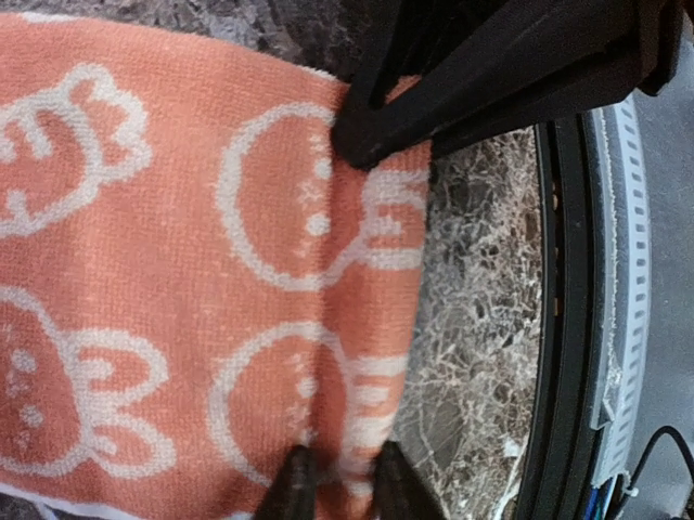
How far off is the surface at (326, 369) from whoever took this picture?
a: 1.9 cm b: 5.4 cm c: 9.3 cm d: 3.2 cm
c
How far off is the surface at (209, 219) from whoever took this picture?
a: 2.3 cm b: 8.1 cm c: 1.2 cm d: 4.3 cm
b
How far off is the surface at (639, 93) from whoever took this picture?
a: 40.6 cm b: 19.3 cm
b
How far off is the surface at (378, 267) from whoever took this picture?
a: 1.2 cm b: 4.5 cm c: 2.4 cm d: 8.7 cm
d
